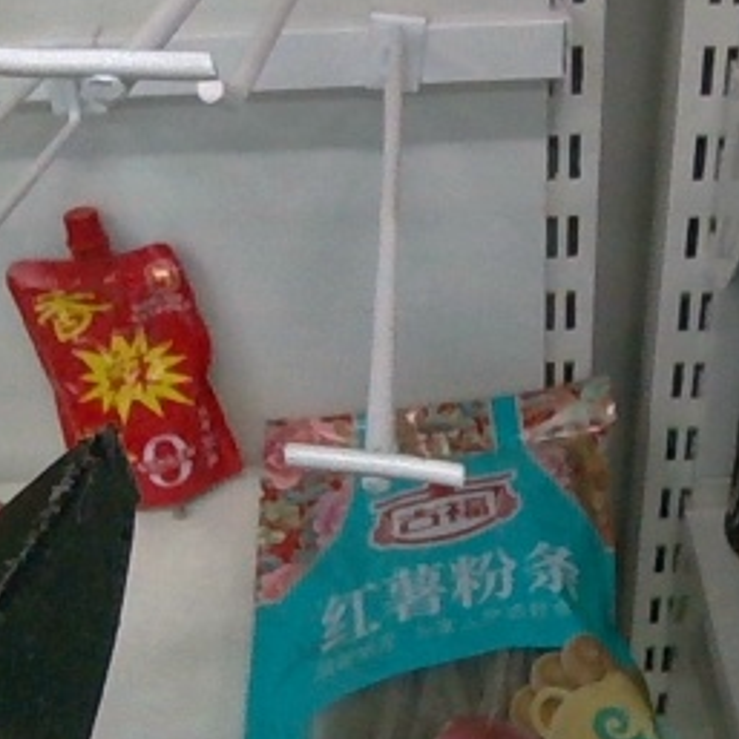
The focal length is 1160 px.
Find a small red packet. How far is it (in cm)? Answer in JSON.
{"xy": [116, 326], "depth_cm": 60.9}
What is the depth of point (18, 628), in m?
0.077
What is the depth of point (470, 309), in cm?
64.5
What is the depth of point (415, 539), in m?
0.573
